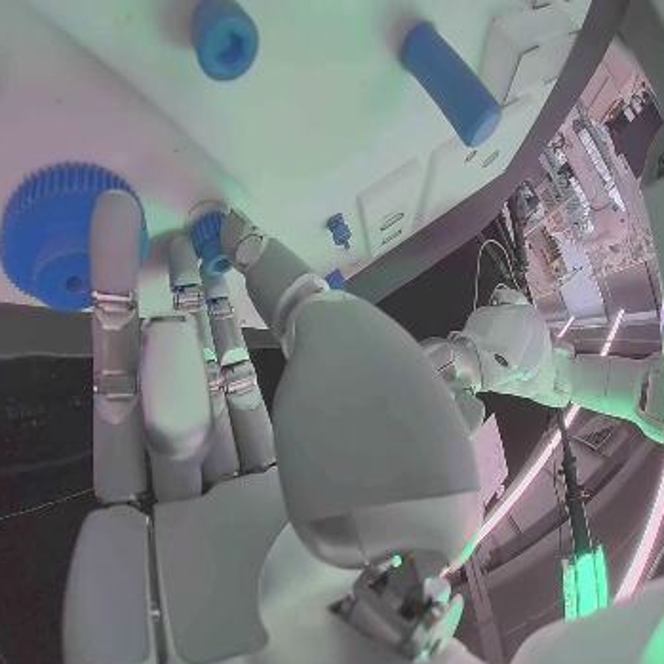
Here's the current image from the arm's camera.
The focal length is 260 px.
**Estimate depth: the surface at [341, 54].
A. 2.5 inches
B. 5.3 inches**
A.

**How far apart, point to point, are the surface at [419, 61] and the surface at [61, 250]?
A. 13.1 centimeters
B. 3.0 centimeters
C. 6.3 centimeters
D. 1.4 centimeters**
A.

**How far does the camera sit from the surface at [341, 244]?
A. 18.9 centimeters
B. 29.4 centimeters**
A.

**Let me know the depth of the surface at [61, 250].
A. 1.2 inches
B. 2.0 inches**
B.

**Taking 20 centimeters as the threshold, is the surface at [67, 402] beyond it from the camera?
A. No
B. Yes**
B.

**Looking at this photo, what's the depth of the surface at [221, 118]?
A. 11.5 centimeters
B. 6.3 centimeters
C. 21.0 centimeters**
B.

